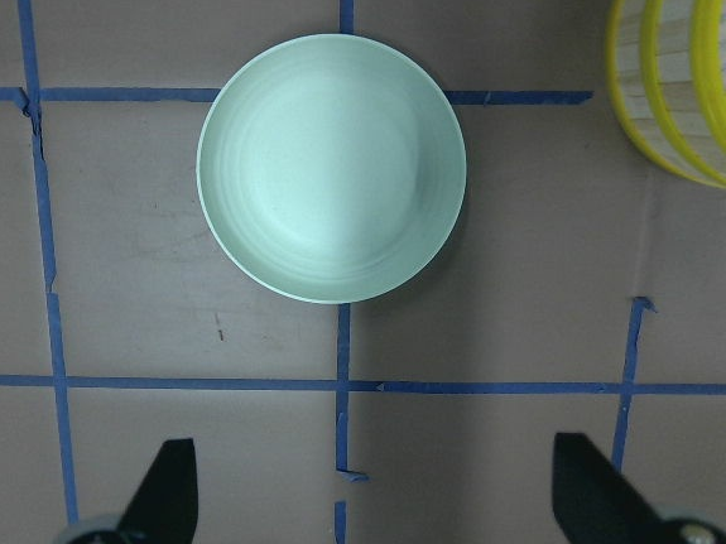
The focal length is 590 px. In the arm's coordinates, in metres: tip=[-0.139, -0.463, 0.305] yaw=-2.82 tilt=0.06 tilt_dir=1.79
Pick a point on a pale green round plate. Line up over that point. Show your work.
Pale green round plate: pixel (331, 159)
Going straight down, the gripper lands at: (346, 247)
Gap right in the image ≈ -0.011 m
Gap up in the image ≈ 0.069 m
Image right, in the arm's axes = (cos(yaw), sin(yaw)) = (cos(-2.82), sin(-2.82)) = (-0.949, -0.316)
Image up, in the arm's axes = (-sin(yaw), cos(yaw)) = (0.316, -0.949)
Move = gap right × image right + gap up × image up = -0.011 × (-0.949, -0.316) + 0.069 × (0.316, -0.949) = (0.032, -0.062) m
New position = tip + move = (-0.139, -0.463) + (0.032, -0.062) = (-0.107, -0.525) m
Distance to move = √(0.032² + (-0.062)²) = 0.070 m
Lined up before the move (within 0.02 m)? 0.070 ≥ 0.02, so no
